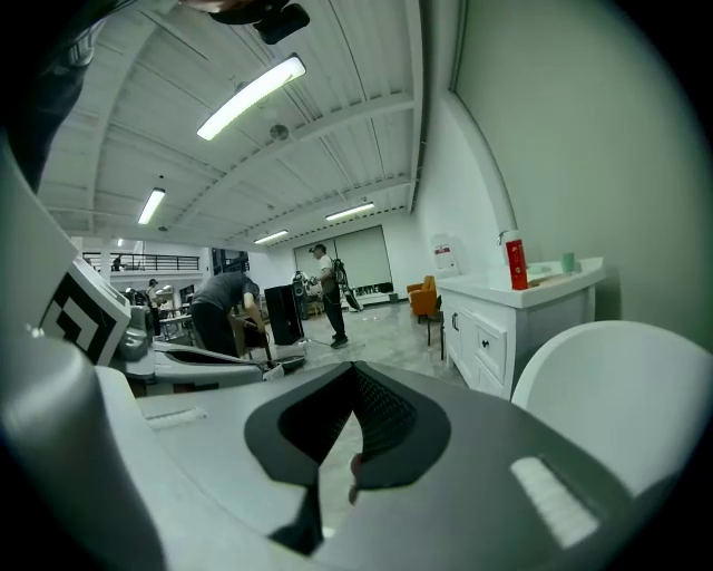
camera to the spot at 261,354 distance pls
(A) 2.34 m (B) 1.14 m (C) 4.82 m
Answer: (A)
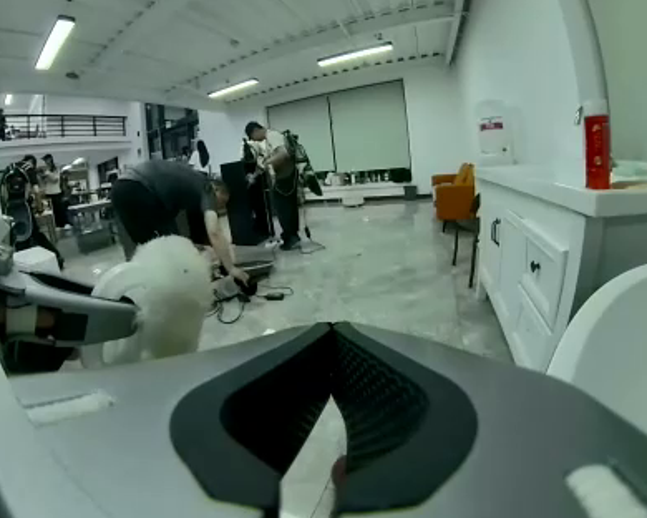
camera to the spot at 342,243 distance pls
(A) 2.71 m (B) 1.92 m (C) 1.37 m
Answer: (A)
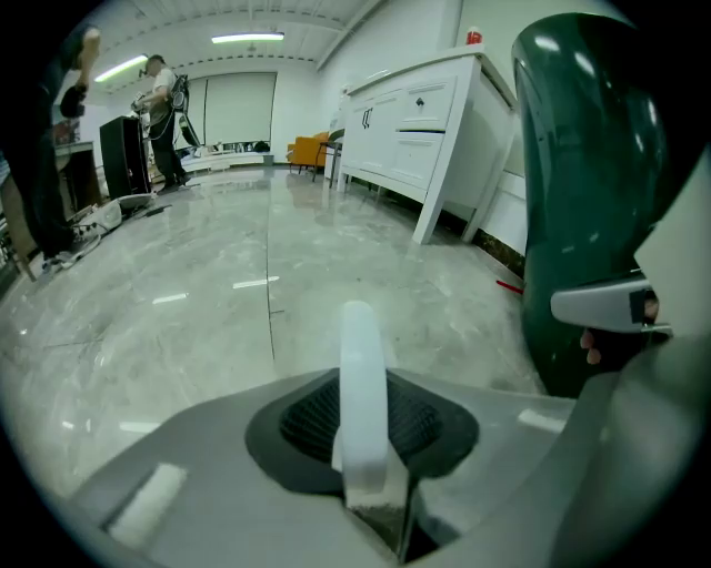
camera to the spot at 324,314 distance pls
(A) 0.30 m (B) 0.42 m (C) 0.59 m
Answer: (A)
